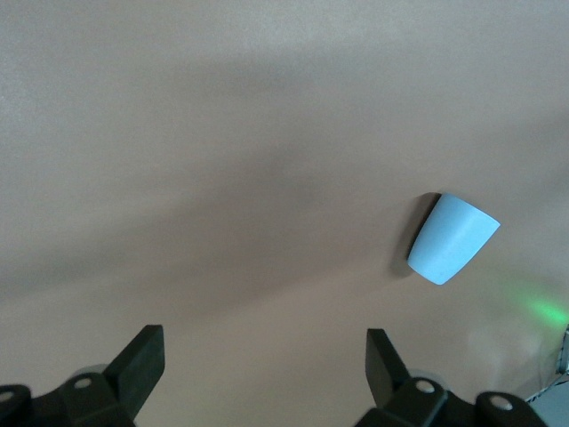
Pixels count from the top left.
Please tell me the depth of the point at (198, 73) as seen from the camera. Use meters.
I'd estimate 0.296 meters.
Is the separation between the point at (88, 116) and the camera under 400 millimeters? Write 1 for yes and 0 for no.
1
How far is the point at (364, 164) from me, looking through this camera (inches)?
That's 16.5 inches.
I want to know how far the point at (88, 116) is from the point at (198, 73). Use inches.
Roughly 3.8 inches in a straight line.
